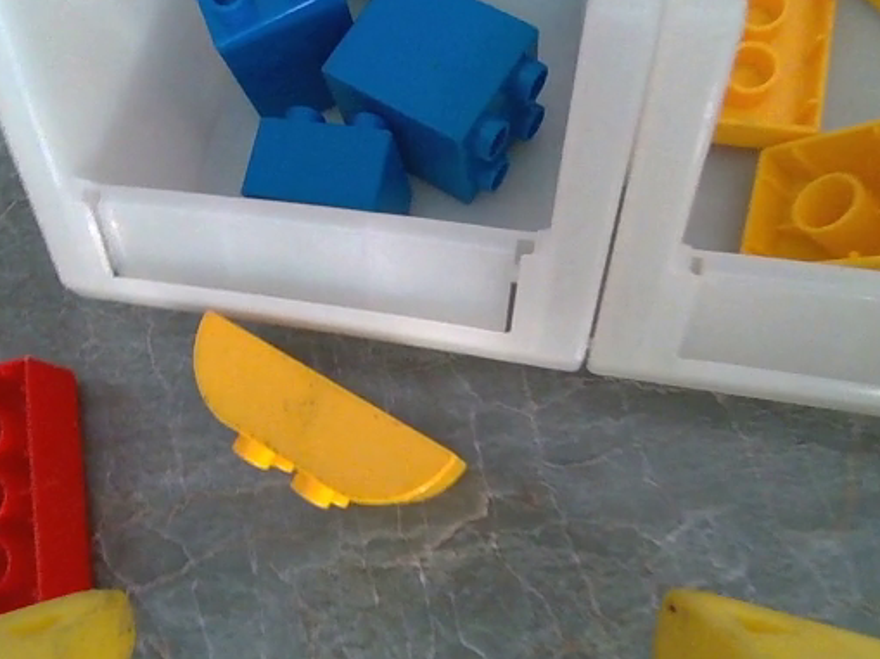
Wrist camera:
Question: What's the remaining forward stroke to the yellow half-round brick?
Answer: 5.2cm

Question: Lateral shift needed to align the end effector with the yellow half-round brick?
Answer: left: 1.4cm

